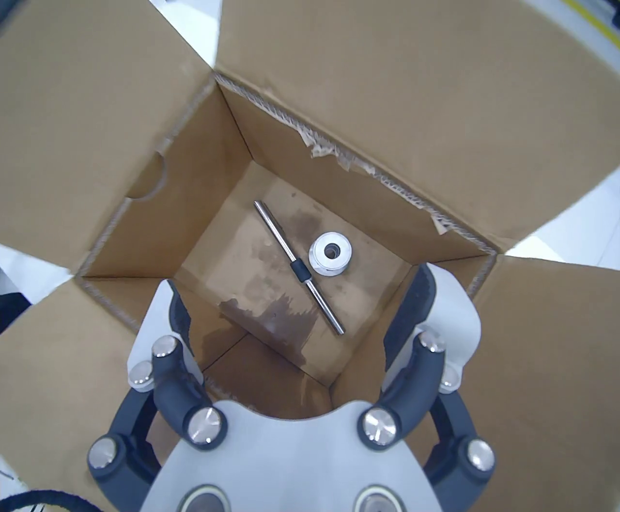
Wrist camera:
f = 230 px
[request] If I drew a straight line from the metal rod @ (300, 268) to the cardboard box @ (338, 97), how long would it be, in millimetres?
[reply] 214 mm
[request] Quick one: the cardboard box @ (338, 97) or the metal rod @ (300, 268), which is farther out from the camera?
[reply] The metal rod
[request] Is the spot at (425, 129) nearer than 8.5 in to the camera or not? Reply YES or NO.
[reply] YES
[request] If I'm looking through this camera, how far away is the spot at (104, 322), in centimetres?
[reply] 19.6 cm
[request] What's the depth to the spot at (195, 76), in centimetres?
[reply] 20.2 cm
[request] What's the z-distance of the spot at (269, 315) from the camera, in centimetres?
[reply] 34.4 cm
